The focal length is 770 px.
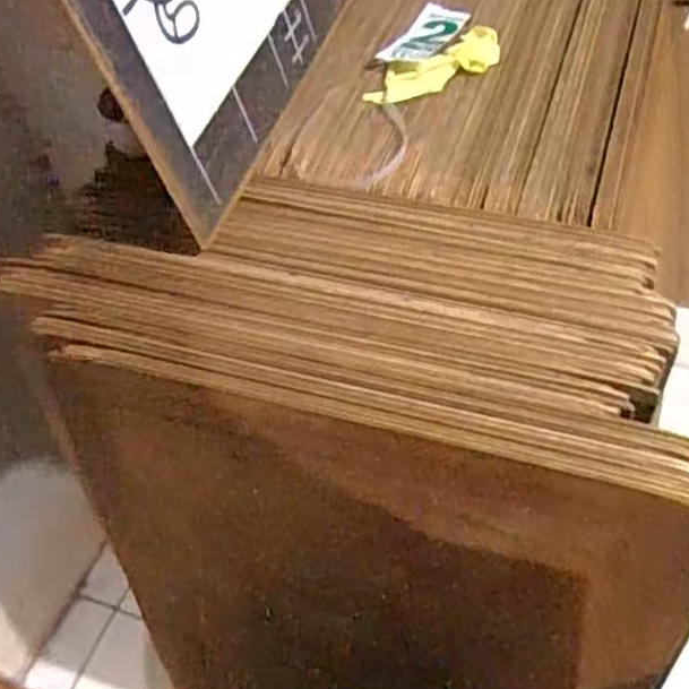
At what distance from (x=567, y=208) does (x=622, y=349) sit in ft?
0.587

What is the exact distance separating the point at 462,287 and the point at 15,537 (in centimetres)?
100.8

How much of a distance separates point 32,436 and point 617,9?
98.9cm

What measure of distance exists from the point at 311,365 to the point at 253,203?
0.220 metres

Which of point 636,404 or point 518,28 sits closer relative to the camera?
point 636,404

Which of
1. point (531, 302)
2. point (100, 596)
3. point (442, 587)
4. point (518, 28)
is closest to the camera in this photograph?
point (531, 302)

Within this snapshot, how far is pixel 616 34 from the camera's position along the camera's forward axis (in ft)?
3.326

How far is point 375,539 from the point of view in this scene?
0.772 metres

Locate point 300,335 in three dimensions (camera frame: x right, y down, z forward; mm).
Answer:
(-40, -9, 708)

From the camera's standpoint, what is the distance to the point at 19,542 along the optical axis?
137.1 cm

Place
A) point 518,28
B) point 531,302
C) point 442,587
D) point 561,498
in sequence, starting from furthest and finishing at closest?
point 518,28 > point 442,587 > point 531,302 > point 561,498

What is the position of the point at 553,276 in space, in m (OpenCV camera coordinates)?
(0.197, -0.064, 0.716)

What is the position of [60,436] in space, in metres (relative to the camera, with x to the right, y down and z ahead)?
(-0.373, 0.119, 1.048)

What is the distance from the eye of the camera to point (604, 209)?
30.28 inches

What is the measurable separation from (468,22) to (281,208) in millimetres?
392

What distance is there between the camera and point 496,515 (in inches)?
26.69

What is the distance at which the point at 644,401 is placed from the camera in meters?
0.645

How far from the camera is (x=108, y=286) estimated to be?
2.508 ft

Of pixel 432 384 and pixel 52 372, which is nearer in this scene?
pixel 432 384

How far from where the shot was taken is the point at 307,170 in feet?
2.745

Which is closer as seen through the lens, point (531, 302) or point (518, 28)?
point (531, 302)

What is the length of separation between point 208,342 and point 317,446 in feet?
0.453

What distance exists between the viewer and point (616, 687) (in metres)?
0.766
